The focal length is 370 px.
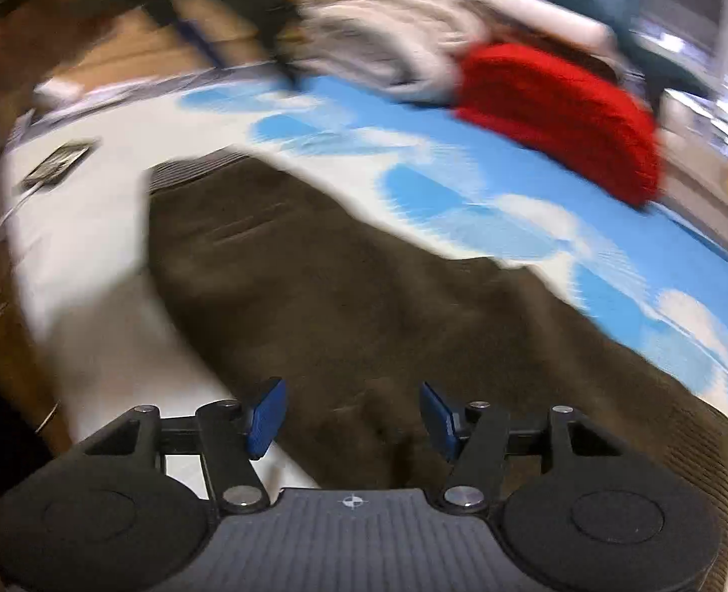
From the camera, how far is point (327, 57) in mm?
1022

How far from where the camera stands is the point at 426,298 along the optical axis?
27.5 cm

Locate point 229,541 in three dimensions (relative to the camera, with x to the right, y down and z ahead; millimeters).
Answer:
(-20, 36, 44)

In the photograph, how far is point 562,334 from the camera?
0.733 feet

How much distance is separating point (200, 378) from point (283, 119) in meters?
0.57

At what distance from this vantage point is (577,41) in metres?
0.65

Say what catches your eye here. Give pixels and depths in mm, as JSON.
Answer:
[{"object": "brown pants", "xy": [357, 313], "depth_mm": 268}]

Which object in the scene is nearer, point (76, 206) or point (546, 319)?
point (546, 319)

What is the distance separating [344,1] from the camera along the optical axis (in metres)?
0.92

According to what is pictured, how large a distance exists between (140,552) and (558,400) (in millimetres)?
217

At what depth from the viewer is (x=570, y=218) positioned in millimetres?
544

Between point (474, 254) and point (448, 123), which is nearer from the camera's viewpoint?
point (474, 254)

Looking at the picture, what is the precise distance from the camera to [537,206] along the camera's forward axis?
1.795 feet

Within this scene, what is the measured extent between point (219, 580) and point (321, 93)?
0.98m

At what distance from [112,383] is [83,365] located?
0.03 m

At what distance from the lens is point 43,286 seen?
252 millimetres

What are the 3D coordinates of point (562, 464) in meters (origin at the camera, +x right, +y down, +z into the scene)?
(0.041, 0.034, 0.064)

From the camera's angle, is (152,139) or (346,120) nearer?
(152,139)
